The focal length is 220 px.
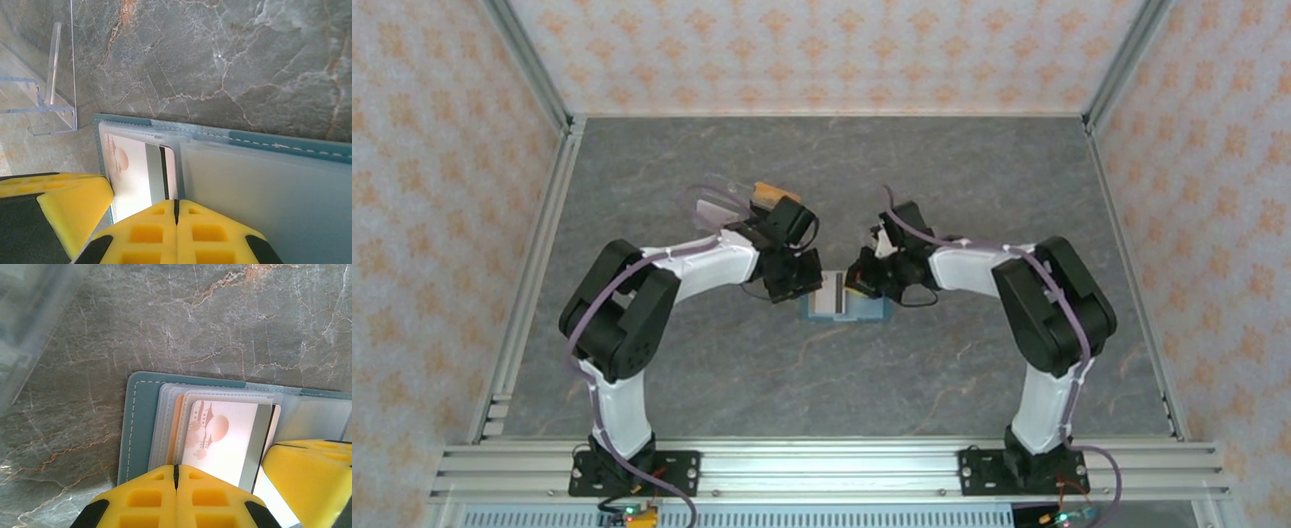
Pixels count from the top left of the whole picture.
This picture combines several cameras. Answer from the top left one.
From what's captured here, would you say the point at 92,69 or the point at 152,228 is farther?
the point at 92,69

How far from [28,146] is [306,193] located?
35.1cm

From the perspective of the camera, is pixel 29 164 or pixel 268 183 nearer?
pixel 268 183

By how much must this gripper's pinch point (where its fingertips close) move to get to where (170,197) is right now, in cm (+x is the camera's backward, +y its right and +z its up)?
(-0.2, -0.4, 0.5)

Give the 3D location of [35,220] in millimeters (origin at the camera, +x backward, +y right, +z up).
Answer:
(-95, -63, -40)

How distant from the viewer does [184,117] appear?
0.300ft

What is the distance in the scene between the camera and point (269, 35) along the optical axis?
6.1 cm

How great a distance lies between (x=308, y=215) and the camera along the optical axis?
0.061 m

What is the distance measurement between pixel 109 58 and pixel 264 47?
0.273 ft

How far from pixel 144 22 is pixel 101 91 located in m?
0.055

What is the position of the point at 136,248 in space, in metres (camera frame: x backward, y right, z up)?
(-0.057, -0.011, -0.032)

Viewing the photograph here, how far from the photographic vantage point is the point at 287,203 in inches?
2.53

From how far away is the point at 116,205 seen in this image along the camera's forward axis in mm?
135

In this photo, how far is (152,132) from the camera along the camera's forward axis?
3.73 inches

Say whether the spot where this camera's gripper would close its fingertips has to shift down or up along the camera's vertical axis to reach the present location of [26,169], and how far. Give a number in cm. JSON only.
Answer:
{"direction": "down", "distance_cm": 3.2}

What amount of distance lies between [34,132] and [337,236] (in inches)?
12.05

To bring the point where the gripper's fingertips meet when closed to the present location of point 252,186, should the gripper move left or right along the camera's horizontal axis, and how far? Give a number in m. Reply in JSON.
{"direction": "right", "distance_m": 0.024}

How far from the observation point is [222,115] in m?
0.079

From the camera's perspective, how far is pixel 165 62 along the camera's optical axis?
90 millimetres

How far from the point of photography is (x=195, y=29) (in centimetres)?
7.6

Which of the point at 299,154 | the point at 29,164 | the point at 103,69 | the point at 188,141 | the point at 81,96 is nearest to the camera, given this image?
the point at 299,154

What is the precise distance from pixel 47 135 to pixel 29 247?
0.164m

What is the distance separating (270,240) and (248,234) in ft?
0.046

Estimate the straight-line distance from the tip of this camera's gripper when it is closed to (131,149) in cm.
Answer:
3.8

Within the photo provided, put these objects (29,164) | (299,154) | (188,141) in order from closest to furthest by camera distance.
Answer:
1. (299,154)
2. (188,141)
3. (29,164)

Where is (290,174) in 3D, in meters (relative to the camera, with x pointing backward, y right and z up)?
(-0.062, 0.033, -0.013)
